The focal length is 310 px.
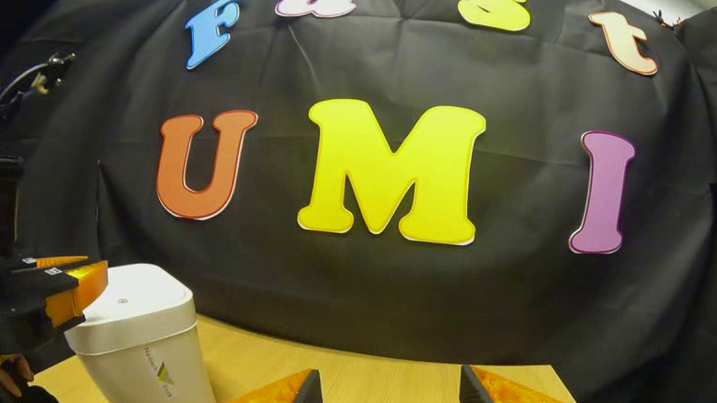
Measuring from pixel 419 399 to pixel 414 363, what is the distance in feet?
0.45

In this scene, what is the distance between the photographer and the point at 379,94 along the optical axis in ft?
1.97

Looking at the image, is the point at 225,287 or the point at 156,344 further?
the point at 225,287

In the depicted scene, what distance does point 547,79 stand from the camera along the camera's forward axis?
0.52 m

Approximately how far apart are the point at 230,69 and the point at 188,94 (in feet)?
0.50

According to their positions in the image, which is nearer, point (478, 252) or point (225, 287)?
point (478, 252)

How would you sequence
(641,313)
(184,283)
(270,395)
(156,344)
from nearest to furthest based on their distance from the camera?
(270,395)
(156,344)
(641,313)
(184,283)

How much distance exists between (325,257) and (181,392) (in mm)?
409

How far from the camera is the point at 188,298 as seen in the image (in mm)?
325

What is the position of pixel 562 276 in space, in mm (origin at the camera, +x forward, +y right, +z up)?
(493, 420, -165)

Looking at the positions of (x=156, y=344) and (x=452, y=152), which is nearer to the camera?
(x=156, y=344)

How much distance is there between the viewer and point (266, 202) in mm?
634

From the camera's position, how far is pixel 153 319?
0.872 feet

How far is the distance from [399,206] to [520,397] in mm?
495

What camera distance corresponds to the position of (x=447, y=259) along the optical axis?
548 millimetres

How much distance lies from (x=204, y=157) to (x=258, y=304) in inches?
17.01

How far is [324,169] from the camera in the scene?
608mm

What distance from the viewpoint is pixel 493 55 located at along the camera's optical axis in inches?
22.01

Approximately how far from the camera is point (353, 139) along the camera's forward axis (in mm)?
599

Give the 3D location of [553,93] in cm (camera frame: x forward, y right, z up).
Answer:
(51.6, 41.4, 29.2)

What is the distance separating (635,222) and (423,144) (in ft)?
1.70

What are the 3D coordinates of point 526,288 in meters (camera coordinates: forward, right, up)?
(0.514, 0.343, -0.195)

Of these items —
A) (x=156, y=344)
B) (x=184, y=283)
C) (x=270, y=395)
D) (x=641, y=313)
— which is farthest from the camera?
(x=184, y=283)
